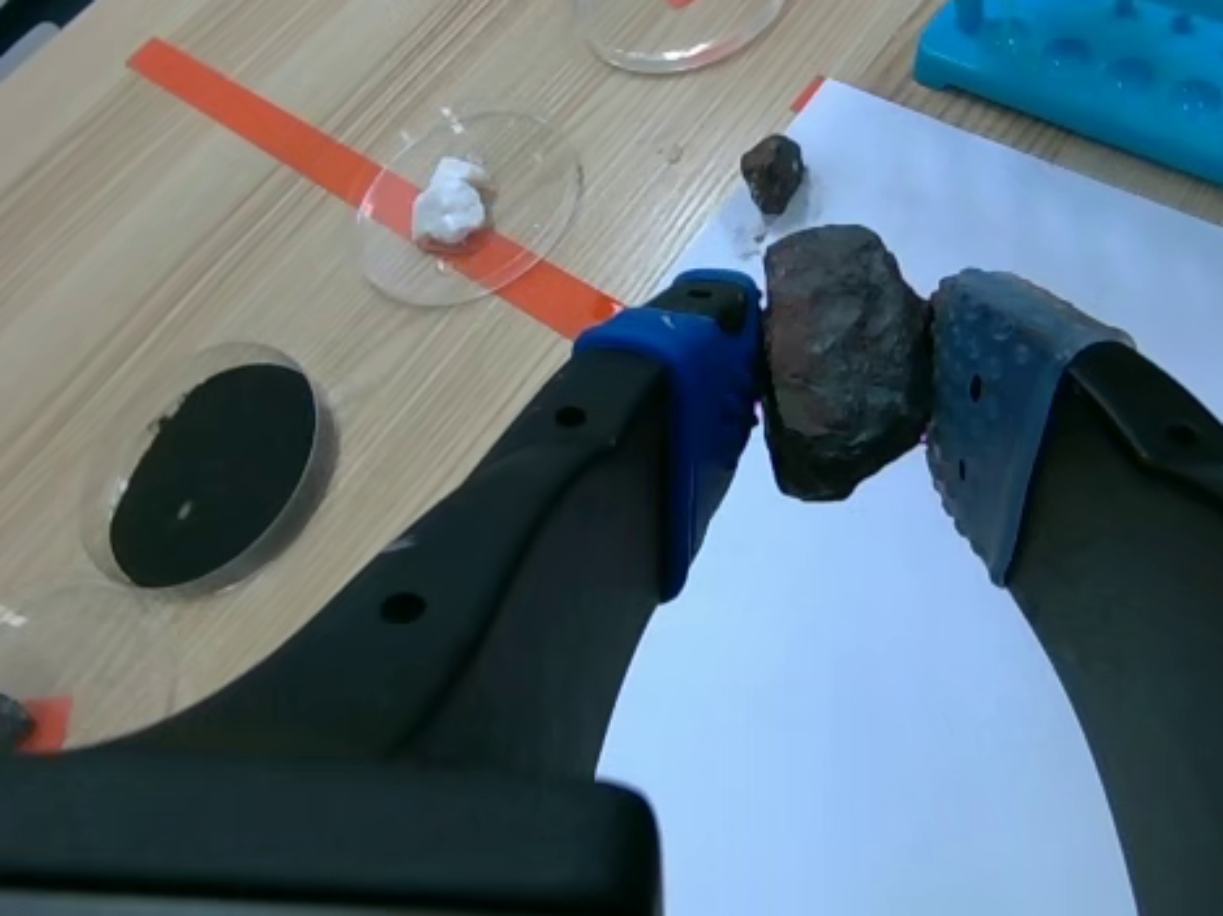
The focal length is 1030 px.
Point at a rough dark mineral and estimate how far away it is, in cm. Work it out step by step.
Position in the image: (851, 356)
Edges: (848, 225), (848, 494)
Span in the image = 494 - 225 = 269 px
Real span ≈ 3.7 cm
Distance = focal length × real span / span in the image = 1030 × 3.7 / 269 = 14.2 cm
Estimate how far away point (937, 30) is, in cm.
36.1
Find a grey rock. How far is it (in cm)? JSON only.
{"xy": [775, 170], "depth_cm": 34.1}
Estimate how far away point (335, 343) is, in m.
0.371
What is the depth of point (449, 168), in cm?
38.5
